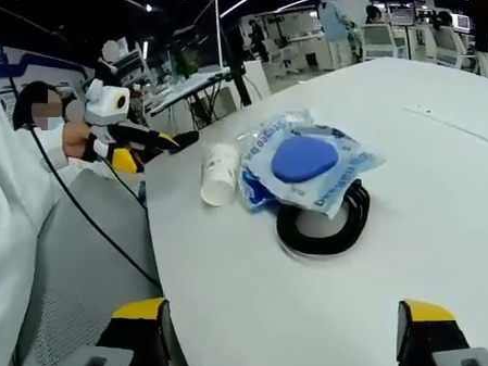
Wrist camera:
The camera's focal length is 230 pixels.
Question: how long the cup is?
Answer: Approx. 0.102 m.

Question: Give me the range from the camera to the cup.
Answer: Approx. 0.331 m.

